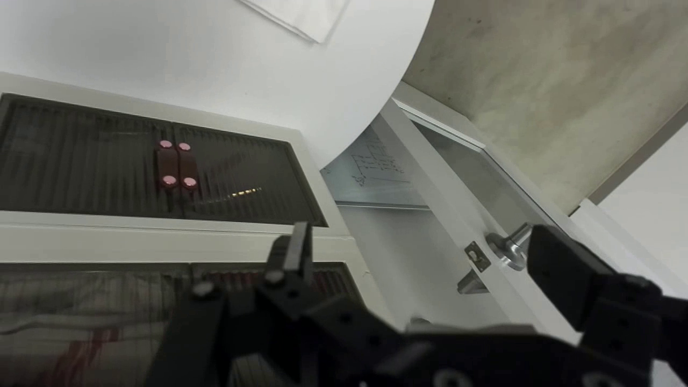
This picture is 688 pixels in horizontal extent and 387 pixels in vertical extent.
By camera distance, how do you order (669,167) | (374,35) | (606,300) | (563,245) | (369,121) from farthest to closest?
(669,167), (369,121), (374,35), (563,245), (606,300)

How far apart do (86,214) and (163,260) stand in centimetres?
9.2

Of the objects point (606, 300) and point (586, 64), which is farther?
point (586, 64)

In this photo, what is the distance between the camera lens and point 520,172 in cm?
163.0

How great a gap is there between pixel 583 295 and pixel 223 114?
2.057 feet

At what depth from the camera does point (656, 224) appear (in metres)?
2.886

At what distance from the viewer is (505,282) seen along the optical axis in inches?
27.69

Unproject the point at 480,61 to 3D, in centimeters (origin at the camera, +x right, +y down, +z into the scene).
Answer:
(60.0, -59.0, 174.9)

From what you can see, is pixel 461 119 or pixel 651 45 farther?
pixel 651 45

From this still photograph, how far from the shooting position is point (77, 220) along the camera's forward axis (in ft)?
1.290

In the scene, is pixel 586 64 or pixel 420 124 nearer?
pixel 420 124

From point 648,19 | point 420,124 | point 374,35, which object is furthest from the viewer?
point 648,19

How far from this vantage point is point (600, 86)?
220.4 centimetres

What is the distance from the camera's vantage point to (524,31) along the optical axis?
1719 mm

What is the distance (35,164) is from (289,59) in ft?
1.223

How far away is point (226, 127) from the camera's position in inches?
25.36

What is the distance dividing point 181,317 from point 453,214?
0.762 m

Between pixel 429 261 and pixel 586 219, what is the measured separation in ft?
8.523

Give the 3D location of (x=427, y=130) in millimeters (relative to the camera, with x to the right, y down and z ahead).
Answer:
(286, -225, 1381)

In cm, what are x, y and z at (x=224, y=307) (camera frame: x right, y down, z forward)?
(-3.1, 2.9, 10.3)

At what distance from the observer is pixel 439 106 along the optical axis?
170.5cm

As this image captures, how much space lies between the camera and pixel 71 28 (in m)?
0.504

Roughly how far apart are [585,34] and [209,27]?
76.38 inches
